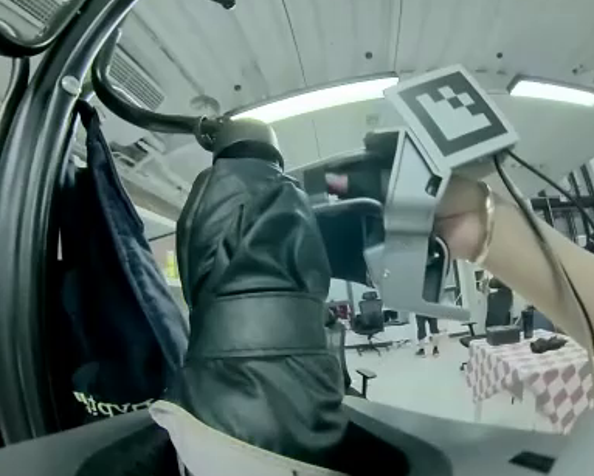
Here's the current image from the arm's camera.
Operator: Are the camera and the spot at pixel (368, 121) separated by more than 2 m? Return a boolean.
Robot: true
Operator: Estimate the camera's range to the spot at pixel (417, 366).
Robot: Maybe 3.0 m.
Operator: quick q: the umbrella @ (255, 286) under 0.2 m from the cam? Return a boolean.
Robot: true
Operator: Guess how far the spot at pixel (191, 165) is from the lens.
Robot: Roughly 2.5 m from the viewpoint.
